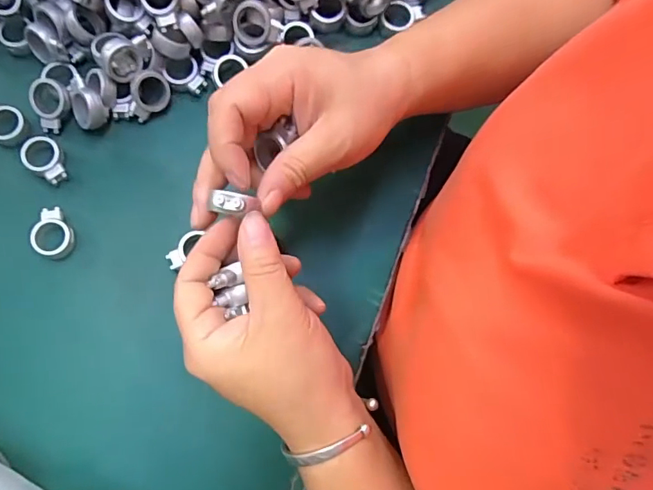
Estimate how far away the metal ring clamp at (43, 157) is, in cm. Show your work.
Endpoints: (49, 136), (49, 183)
True size ~ 3.2 cm
Size in the image = 183 - 136 = 47 px
Focal length ~ 460 px
Depth = focal length * true size / size in the image = 460 * 3.2 / 47 = 31.3 cm
